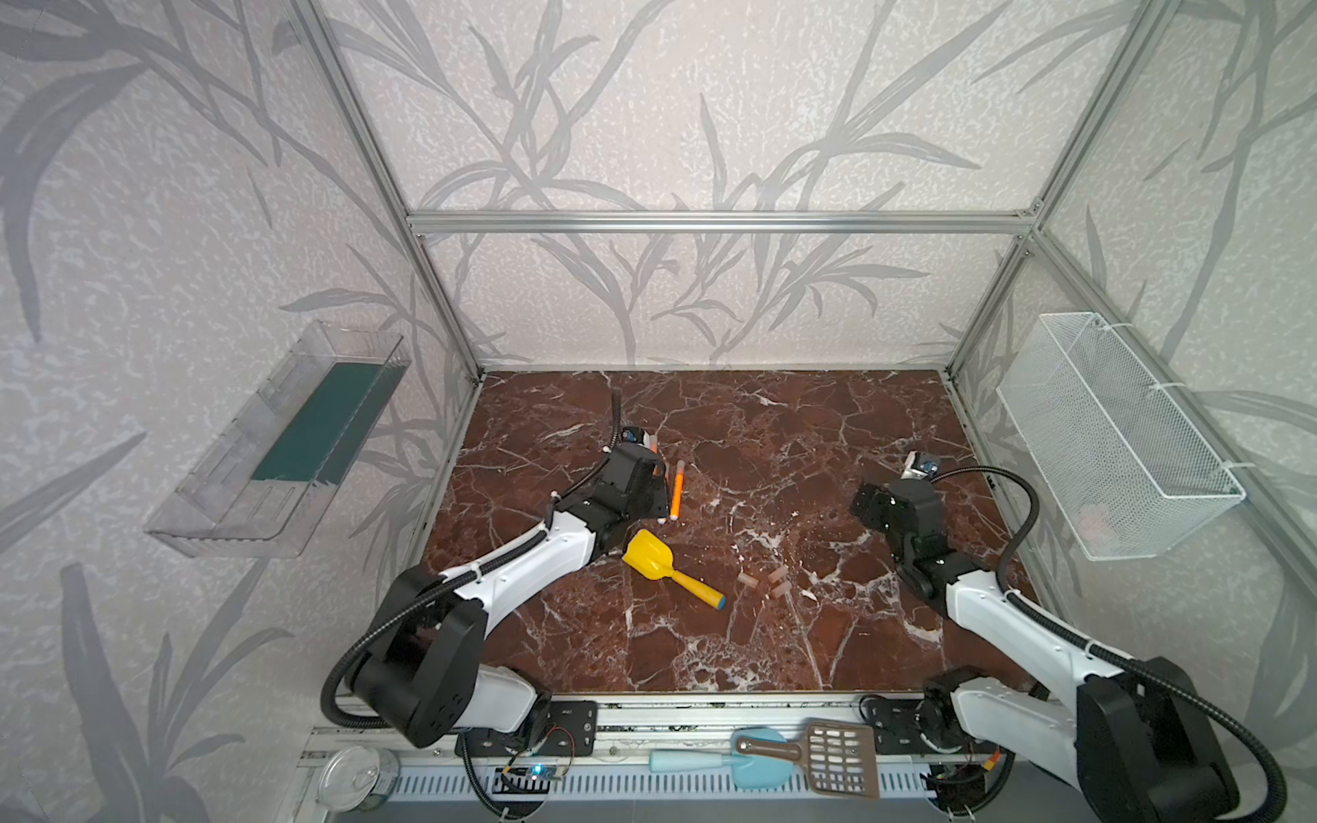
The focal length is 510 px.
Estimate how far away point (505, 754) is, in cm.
72.6
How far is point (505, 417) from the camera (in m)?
1.15
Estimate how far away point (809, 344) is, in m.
1.24
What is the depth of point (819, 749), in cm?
74.4
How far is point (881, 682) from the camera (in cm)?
79.9
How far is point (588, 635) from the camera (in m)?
0.84
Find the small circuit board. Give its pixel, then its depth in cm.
(536, 777), 71.4 cm
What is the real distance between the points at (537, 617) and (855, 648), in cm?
53.7
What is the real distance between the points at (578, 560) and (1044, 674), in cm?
49.8
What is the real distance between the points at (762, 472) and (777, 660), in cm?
36.1
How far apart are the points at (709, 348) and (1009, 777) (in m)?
0.95
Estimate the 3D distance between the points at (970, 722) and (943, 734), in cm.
6.8
